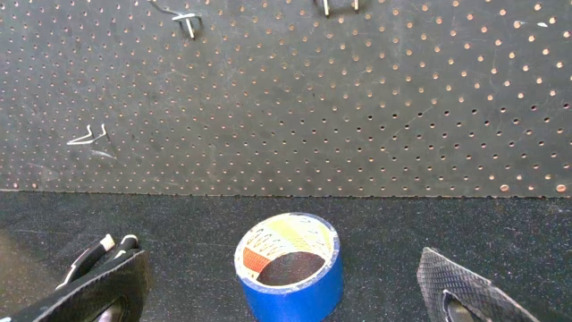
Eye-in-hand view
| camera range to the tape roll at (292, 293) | 21.4 cm |
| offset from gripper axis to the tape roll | 0.4 cm right / 11.2 cm down |
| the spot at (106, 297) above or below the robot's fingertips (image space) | below |
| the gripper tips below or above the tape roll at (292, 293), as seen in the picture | above |
